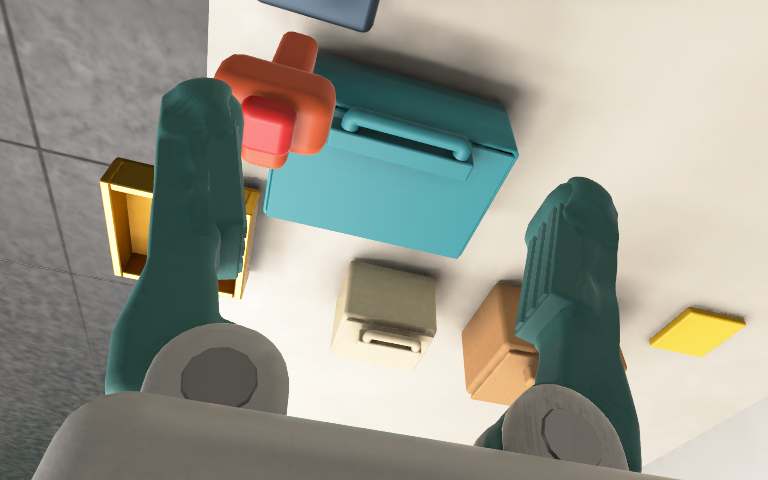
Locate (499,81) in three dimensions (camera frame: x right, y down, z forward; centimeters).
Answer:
(8.3, -11.4, 36.0)

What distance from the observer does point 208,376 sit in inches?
2.50

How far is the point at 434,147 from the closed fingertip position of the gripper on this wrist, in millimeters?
197

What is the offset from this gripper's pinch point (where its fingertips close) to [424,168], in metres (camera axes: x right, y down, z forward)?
(0.022, -0.027, 0.192)

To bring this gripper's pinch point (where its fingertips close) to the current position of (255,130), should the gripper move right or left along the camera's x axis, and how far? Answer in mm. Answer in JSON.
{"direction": "left", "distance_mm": 49}

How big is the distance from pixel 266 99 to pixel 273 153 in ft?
0.06

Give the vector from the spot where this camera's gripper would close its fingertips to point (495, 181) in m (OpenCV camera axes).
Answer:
(0.074, -0.022, 0.223)

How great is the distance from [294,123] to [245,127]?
0.02 meters

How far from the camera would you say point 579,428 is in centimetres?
7.3

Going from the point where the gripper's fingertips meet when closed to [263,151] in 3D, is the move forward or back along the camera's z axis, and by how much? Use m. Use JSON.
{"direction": "forward", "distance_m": 0.062}

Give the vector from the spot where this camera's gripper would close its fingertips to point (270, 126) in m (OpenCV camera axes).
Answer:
(-0.043, -0.022, 0.053)

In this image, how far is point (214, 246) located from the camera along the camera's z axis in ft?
0.27

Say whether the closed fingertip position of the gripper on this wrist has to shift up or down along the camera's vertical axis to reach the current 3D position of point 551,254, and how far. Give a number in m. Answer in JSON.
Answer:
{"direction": "down", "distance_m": 0.021}

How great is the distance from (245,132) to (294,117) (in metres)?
0.02

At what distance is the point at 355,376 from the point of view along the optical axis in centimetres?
66.4

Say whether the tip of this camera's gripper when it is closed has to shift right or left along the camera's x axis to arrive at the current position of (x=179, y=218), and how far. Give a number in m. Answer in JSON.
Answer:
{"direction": "left", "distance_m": 0.037}

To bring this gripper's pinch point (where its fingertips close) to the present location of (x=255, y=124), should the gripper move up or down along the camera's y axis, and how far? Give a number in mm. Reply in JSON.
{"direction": "up", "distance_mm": 22}

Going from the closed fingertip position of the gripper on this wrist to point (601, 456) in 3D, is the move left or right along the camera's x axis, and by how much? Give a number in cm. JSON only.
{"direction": "right", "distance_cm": 2.8}

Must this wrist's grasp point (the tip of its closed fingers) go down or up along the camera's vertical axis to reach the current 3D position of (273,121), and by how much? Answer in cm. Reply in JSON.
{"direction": "up", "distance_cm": 2.3}

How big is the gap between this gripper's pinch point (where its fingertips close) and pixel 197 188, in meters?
0.05
